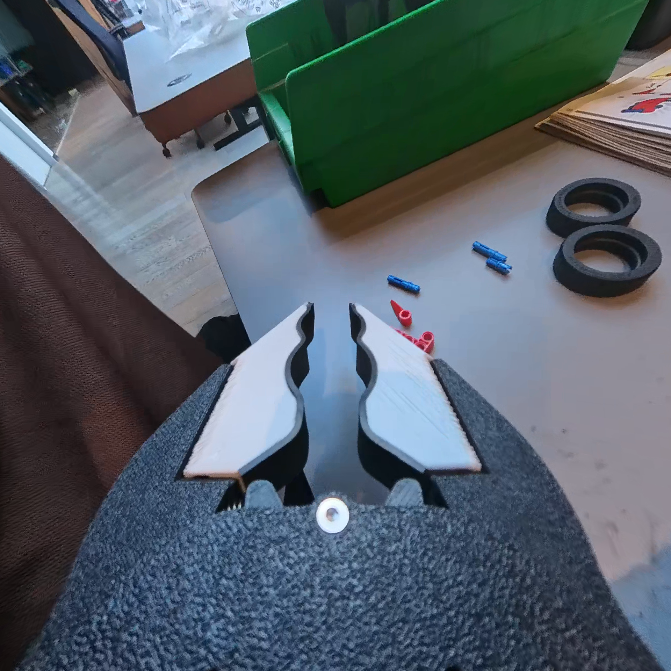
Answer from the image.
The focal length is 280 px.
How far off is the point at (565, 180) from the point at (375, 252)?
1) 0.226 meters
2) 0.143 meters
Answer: 2
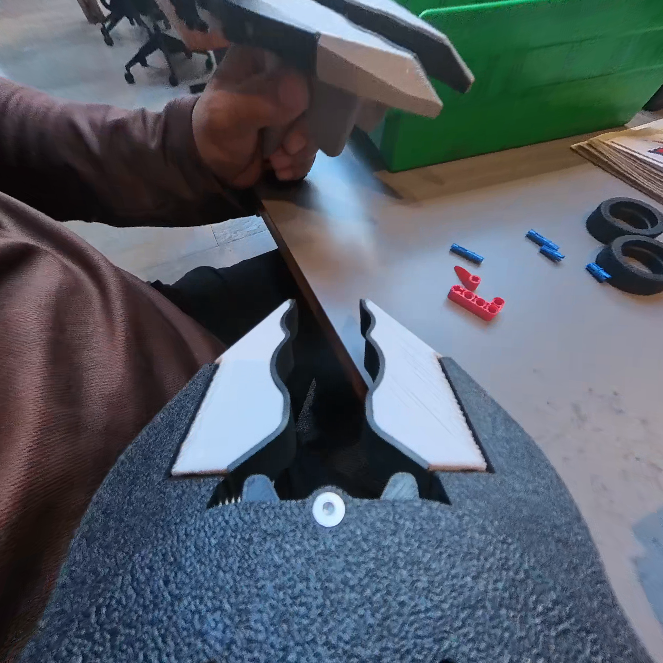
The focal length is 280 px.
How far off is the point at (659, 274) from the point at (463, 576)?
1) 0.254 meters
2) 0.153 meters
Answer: 1
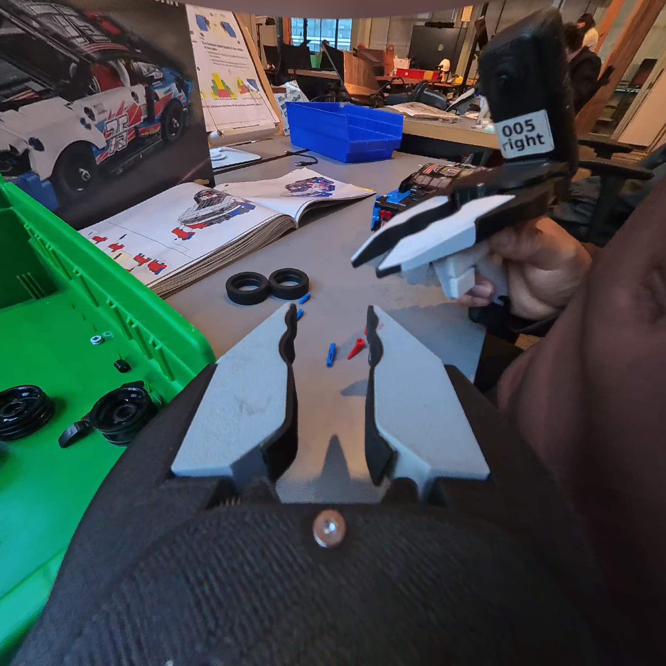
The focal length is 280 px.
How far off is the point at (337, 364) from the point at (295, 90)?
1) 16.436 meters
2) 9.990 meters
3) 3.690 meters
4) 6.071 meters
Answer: 3
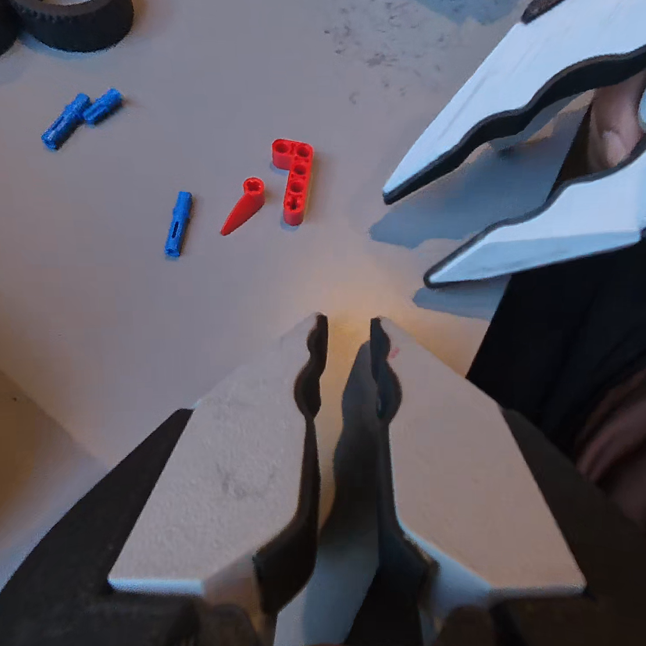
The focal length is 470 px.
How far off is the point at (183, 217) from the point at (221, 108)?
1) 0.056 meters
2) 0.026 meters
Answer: 1
